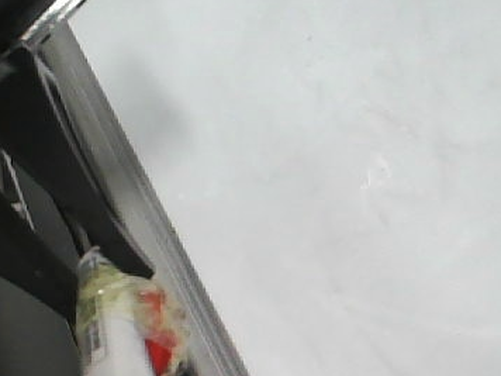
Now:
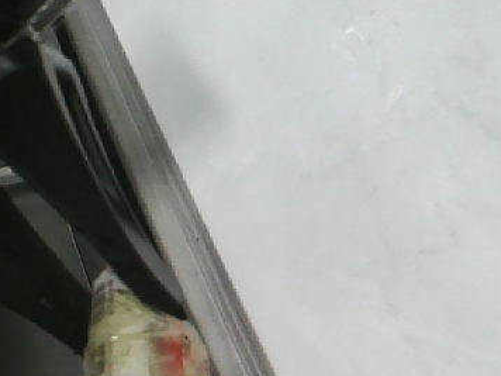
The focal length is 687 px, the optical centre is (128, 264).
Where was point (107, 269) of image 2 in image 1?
[90, 250]
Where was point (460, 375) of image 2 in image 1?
[393, 338]
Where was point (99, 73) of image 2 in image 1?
[74, 99]
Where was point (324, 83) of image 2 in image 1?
[271, 99]
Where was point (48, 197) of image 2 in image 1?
[38, 183]
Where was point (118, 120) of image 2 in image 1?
[93, 139]
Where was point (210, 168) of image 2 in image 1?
[176, 176]
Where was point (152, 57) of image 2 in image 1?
[122, 83]
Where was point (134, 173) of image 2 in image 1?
[108, 185]
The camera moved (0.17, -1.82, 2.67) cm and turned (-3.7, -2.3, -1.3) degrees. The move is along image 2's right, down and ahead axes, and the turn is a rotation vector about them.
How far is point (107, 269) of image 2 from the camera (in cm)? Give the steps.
Same point in image 1: (90, 250)
Lens distortion: small
Without the rotation = (90, 250) rotated by (3.7, 2.3, 1.3) degrees = (118, 205)
Shift in y = 205 - 269 = -64 px
Pixels from centre = 205 - 264 = -59 px
Depth = (focal length * move down - pixels from centre * move ahead) / shift = (687 * (-1.82) - (-59) * 2.67) / (-64) = (-1250.34 - (-157.53)) / (-64) = -1092.81 / (-64) = 17.1 cm
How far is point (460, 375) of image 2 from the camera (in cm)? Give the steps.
Same point in image 1: (393, 338)
Lens distortion: small
Without the rotation = (393, 338) rotated by (3.7, 2.3, 1.3) degrees = (422, 301)
Shift in y = 301 - 375 = -74 px
Pixels from centre = 301 - 264 = 37 px
Depth = (focal length * move down - pixels from centre * move ahead) / shift = (687 * (-1.82) - 37 * 2.67) / (-74) = (-1250.34 - 98.79) / (-74) = -1349.13 / (-74) = 18.2 cm
